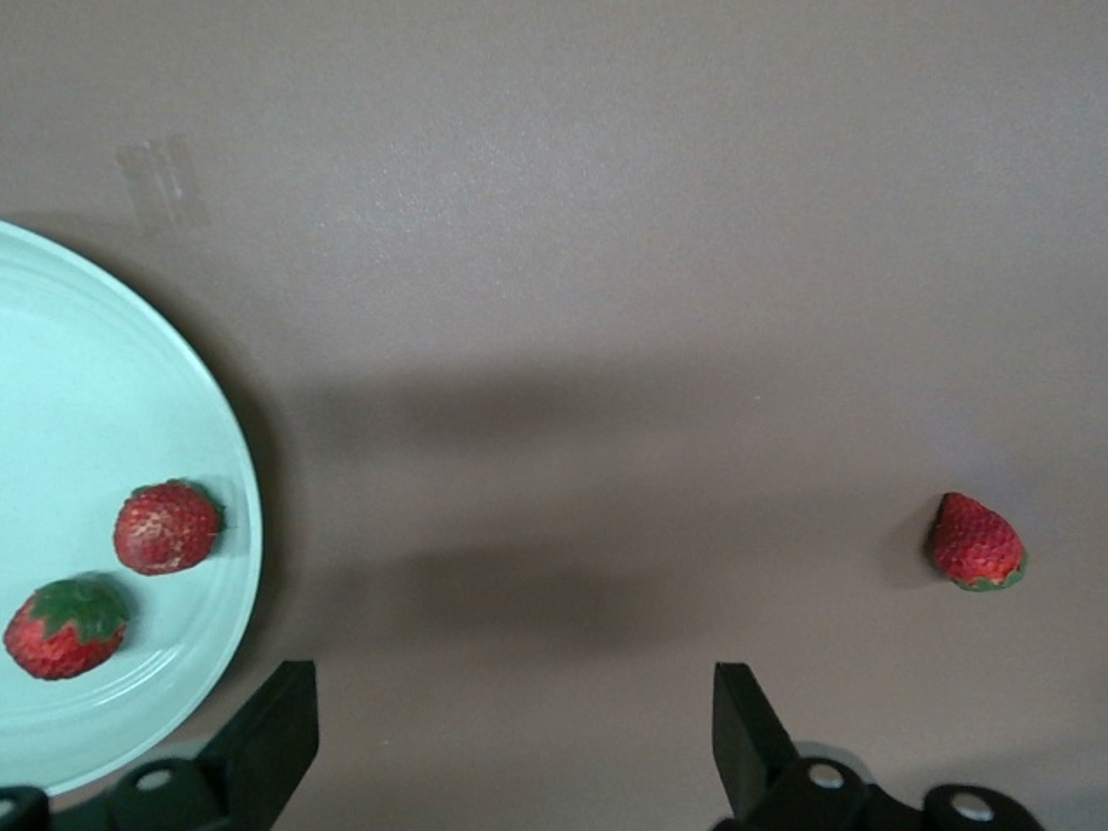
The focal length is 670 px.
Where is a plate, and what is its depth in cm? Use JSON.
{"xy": [113, 407], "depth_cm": 22.7}
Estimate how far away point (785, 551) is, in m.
0.27
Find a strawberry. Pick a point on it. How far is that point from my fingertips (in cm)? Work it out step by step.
Where the fingertips would meet: pixel (517, 676), depth ≈ 16.4 cm
Strawberry: pixel (66, 631), depth ≈ 21.5 cm
Ahead = object depth − fingertip depth = 21.5 − 16.4 = 5.1 cm
Right of the fingertips ≈ -14.9 cm
Down from the fingertips ≈ 0.5 cm
Distance = √(ahead² + right² + down²) = √(5.1² + (-14.9)² + 0.5²) = 15.8 cm
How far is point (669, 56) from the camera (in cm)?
23.1
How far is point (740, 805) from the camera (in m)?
0.12
